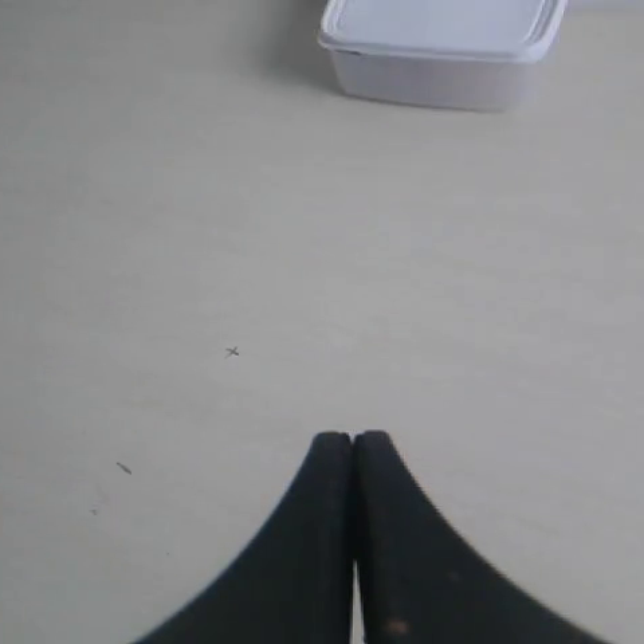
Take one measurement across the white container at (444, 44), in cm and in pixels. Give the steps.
Actual size ≈ 17.2 cm
Opposite edges: (329, 55), (545, 55)
Size in pixels = 545 − 329 = 216 px
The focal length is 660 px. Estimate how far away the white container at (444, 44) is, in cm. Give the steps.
Depth = focal length × actual size / size in pixels = 660 × 17.2 / 216 = 52.6 cm
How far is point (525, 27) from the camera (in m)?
0.501
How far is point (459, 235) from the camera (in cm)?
49.8
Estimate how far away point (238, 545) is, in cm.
41.1
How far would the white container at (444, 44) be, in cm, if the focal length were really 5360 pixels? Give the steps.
Depth = focal length × actual size / size in pixels = 5360 × 17.2 / 216 = 426.8 cm
